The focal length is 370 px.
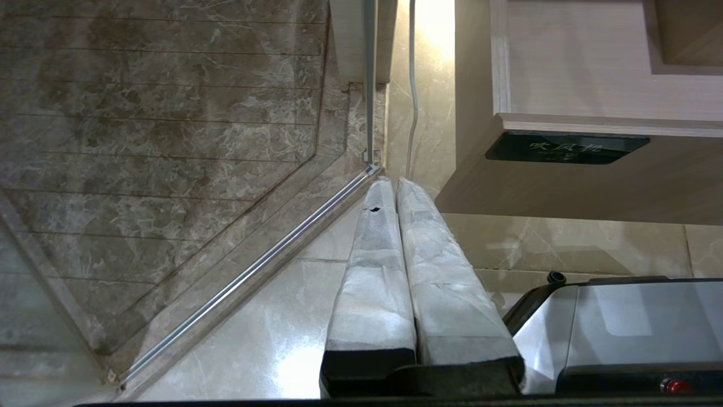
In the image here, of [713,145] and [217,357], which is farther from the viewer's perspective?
[217,357]

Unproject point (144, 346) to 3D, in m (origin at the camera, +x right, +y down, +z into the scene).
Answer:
(-0.350, 0.224, 0.591)

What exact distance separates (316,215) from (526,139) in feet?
1.47

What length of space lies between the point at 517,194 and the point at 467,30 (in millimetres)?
187

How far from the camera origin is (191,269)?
2.077ft

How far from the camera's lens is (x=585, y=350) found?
15.23 inches

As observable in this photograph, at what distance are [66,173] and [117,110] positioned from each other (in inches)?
5.93

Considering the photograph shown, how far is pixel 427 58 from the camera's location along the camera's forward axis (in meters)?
0.75

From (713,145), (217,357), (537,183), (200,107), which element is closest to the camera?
(713,145)

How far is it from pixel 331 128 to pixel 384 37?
0.681 ft

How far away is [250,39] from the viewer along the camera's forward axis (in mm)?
760

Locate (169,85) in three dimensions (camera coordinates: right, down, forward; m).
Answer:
(-0.383, -0.245, 0.732)

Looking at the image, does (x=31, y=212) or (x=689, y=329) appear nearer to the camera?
(x=689, y=329)

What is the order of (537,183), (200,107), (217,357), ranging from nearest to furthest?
(537,183) → (217,357) → (200,107)

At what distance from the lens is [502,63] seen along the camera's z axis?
329 millimetres

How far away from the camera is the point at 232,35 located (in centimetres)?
76.3

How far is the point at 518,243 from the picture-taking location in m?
0.66

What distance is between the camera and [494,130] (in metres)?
0.24

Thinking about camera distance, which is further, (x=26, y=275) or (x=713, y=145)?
(x=26, y=275)

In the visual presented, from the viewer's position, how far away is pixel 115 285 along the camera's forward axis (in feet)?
2.06

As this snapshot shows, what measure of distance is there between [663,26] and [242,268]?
0.68m

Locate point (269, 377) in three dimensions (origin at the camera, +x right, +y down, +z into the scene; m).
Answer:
(-0.150, 0.278, 0.600)

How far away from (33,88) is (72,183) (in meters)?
0.24
